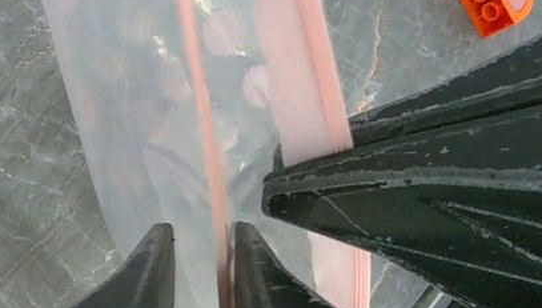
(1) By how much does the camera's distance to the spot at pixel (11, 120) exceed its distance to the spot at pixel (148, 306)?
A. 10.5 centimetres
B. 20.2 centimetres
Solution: B
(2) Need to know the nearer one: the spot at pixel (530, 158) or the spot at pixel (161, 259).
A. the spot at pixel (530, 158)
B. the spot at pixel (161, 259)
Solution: A
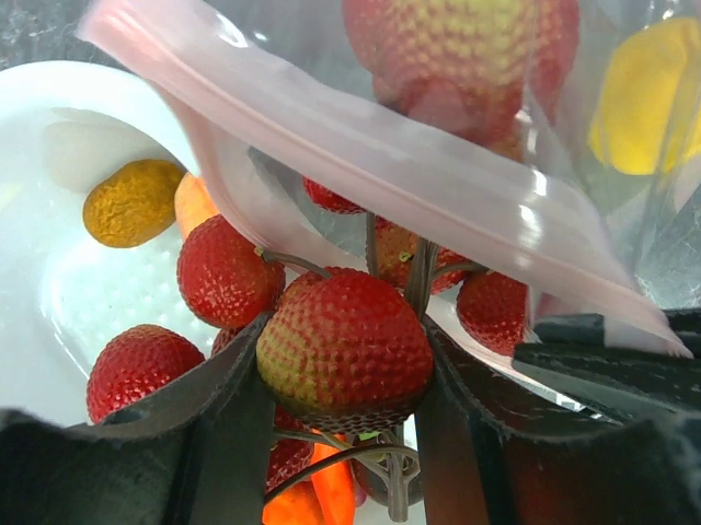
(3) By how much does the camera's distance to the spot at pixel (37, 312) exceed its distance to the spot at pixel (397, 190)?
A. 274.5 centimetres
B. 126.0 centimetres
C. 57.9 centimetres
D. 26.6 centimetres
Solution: D
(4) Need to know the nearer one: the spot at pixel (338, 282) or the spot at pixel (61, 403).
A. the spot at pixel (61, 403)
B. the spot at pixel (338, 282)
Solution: B
